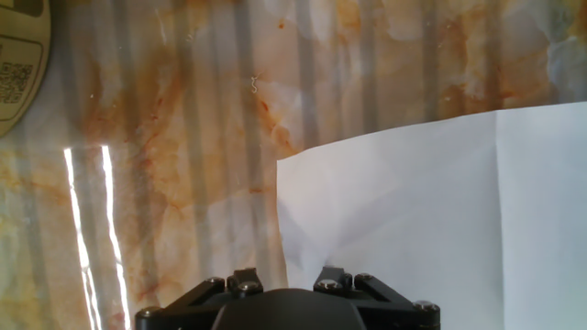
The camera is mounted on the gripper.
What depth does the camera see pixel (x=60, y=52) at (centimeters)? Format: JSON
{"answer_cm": 27.4}

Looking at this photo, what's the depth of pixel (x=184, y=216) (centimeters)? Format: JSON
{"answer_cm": 28.5}

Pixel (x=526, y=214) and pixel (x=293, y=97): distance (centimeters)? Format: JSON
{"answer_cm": 17.2}

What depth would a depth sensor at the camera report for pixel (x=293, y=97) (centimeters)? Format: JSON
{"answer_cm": 27.3}

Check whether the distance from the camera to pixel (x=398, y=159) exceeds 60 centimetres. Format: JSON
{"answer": false}

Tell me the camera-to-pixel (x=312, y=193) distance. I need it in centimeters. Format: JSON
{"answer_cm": 27.9}

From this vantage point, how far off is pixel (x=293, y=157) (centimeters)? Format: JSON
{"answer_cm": 27.7}

